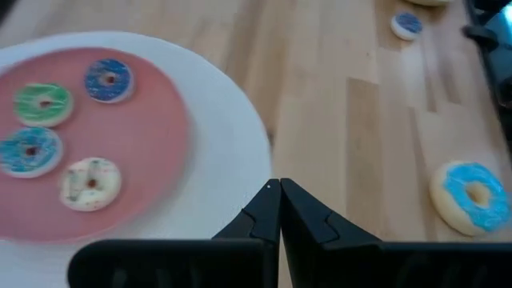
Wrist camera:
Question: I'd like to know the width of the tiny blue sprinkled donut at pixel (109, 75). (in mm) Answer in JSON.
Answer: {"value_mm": 48}

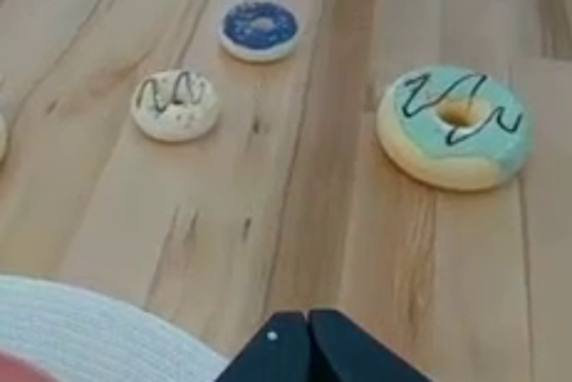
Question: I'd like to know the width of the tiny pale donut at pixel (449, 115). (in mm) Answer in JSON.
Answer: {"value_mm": 78}

